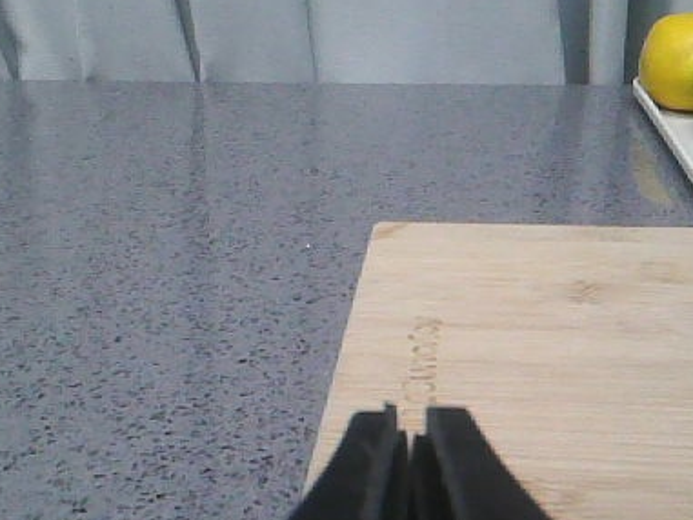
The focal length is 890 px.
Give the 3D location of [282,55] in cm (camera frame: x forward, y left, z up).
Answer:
(67.7, 4.8, 15.4)

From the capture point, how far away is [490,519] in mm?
87

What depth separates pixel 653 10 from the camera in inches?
26.06

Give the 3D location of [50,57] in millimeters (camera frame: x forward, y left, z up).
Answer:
(691, 222, 152)

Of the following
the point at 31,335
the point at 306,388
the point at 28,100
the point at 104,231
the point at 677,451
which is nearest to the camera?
the point at 677,451

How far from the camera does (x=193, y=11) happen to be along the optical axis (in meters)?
0.67

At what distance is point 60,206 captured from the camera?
0.45m

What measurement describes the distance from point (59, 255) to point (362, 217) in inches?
5.35

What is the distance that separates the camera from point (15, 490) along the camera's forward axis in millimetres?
248

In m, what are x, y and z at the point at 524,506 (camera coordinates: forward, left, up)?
(0.090, -0.018, -0.025)

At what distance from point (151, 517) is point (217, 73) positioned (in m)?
0.50

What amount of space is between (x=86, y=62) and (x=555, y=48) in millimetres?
353

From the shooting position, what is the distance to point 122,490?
24.4cm

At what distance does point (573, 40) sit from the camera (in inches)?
26.25

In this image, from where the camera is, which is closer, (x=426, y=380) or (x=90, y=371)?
(x=426, y=380)

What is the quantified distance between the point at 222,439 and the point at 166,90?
46.2 cm

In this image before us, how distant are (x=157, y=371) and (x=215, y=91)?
0.40 meters

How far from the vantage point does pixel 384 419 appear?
11.8 centimetres

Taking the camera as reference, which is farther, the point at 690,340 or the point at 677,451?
the point at 690,340

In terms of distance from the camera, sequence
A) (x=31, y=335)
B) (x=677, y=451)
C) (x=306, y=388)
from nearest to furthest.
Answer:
(x=677, y=451) < (x=306, y=388) < (x=31, y=335)

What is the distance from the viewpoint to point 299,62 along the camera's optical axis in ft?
2.23

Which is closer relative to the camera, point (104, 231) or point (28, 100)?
point (104, 231)

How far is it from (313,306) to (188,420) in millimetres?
82
